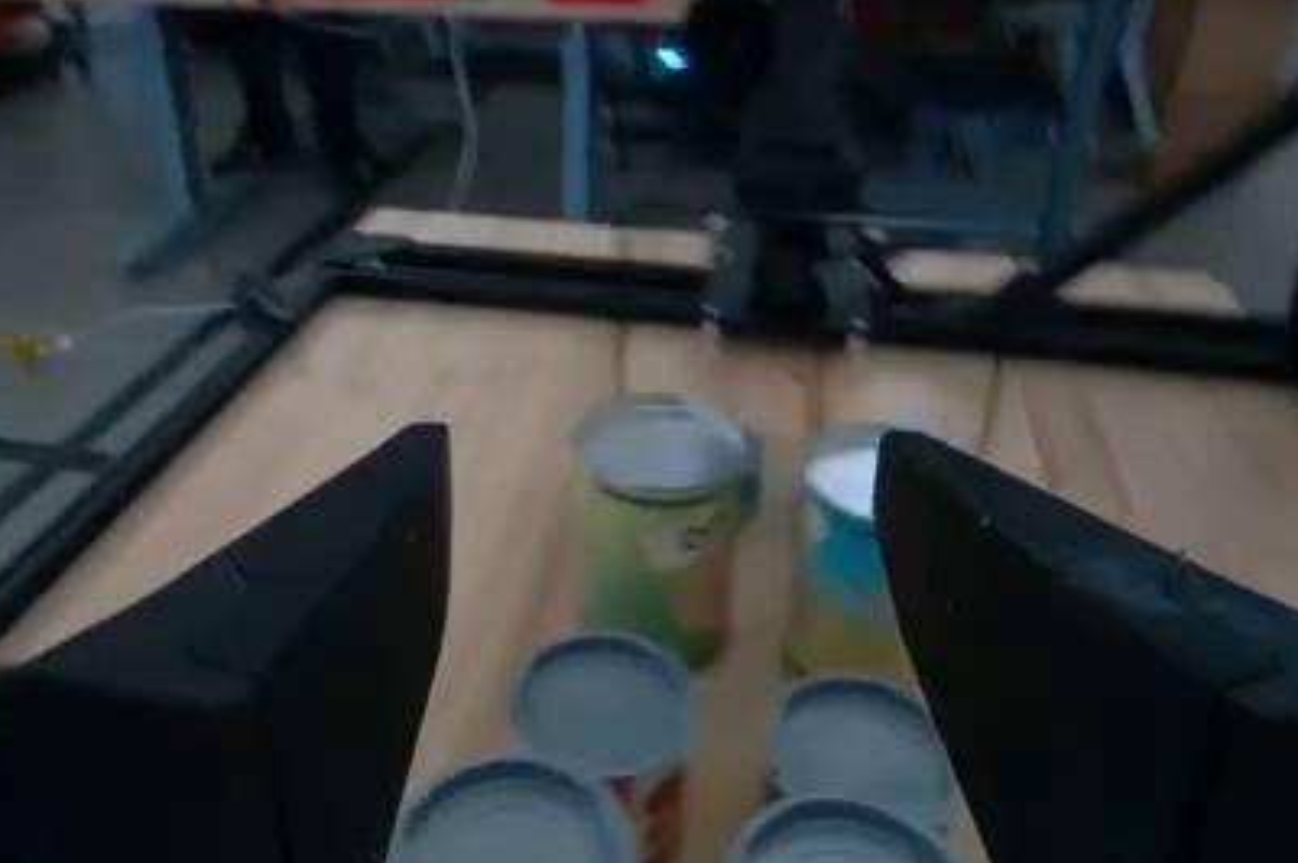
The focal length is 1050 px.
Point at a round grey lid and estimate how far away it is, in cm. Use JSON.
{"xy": [855, 738], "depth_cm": 34.6}
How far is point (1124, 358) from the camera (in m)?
0.768
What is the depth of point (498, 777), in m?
0.296
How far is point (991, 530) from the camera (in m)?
0.083
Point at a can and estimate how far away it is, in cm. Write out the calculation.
Location: (601, 695)
Edge pixels: (550, 648), (687, 795)
Apparent span = sqrt((687 - 550)**2 + (795 - 648)**2) = 201 px
Actual span ~ 6.7 cm
Distance from the camera = focal length * actual span / apparent span = 1050 * 6.7 / 201 = 35.0 cm
